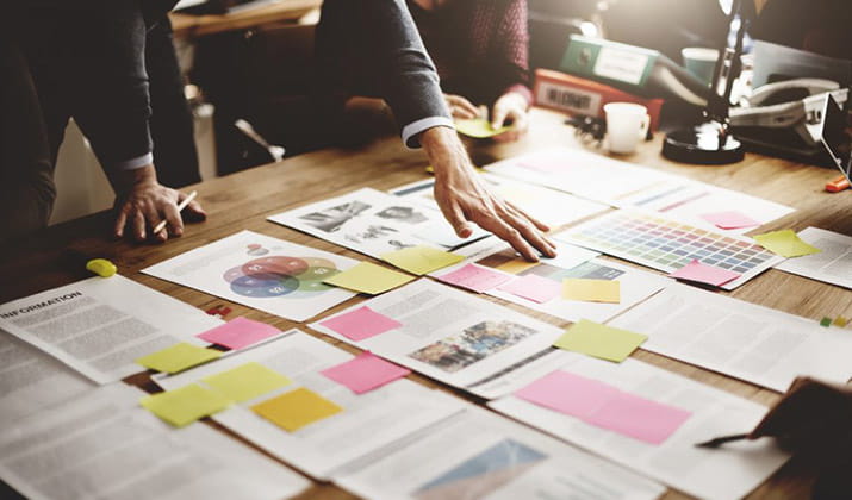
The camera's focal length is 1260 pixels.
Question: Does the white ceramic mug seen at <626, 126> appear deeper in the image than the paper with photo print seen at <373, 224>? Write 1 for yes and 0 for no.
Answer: 1

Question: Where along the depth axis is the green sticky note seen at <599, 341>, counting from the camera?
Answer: 4.3 ft or so.

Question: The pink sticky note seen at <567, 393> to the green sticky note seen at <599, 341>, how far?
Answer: Close to 0.3 ft.

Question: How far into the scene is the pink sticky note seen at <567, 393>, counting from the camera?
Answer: 4.0 ft.

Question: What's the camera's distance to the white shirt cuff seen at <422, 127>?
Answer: 5.3 ft or so.

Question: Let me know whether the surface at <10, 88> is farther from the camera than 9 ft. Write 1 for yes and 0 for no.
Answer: 0

